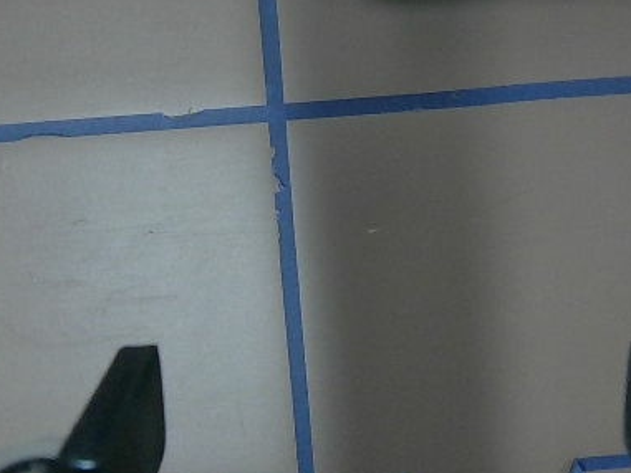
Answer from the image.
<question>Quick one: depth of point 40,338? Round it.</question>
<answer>The camera is 19 in from point 40,338.</answer>
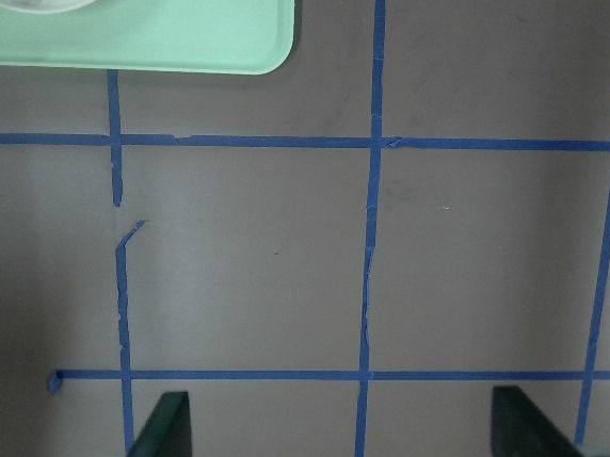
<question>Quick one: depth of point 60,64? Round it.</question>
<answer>The camera is 17 in from point 60,64.</answer>
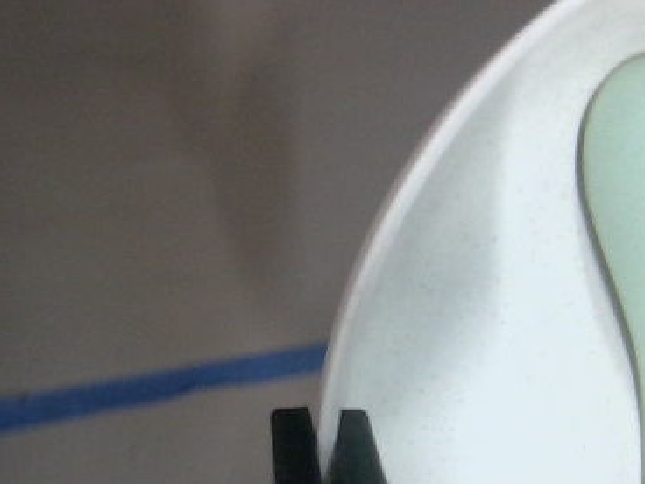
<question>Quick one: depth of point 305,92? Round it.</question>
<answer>The camera is 10 in from point 305,92.</answer>
